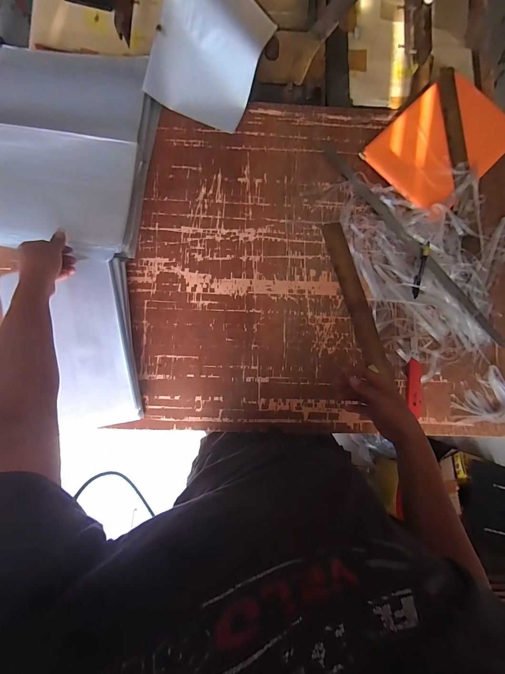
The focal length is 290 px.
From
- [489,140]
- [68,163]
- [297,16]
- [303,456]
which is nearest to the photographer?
[303,456]

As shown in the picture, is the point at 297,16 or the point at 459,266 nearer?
the point at 459,266

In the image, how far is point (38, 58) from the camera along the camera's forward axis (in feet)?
1.956

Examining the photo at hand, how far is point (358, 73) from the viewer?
2.425ft

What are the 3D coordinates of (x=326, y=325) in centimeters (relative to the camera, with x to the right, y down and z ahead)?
(16.7, -2.7, 65.1)

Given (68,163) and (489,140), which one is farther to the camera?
(489,140)

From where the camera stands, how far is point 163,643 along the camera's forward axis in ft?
0.522

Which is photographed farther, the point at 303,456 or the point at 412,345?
the point at 412,345

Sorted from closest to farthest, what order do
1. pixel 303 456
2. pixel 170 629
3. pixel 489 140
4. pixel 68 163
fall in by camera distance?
1. pixel 170 629
2. pixel 303 456
3. pixel 68 163
4. pixel 489 140

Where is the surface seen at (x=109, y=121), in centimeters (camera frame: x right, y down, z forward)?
(-33.4, -50.2, 66.8)

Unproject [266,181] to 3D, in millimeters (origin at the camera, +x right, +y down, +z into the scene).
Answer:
(33, -370, 681)

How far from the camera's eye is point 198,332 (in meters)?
0.637

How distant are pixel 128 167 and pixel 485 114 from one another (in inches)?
32.68

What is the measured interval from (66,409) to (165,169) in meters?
0.579

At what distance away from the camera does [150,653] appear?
0.155 m

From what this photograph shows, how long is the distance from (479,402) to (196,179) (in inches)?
32.74

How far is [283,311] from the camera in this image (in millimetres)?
650

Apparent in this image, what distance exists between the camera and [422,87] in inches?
28.25

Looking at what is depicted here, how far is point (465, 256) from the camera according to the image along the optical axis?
66.6 cm

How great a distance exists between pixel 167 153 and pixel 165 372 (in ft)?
1.706

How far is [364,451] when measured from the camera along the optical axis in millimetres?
1256

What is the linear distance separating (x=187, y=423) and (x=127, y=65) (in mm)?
793

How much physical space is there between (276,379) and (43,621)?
1.673 ft
